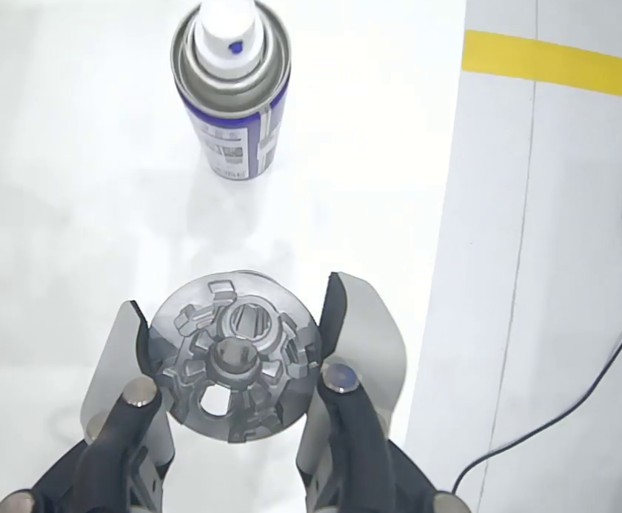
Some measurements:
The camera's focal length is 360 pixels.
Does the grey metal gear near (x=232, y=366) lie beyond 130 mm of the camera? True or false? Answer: false
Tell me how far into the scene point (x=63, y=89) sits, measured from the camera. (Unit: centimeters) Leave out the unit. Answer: 20.4
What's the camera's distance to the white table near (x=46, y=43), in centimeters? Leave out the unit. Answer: 20.2
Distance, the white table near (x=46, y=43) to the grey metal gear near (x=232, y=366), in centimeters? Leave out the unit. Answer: 24.2
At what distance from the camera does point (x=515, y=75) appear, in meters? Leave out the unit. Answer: 0.914
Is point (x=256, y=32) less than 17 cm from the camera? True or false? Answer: true
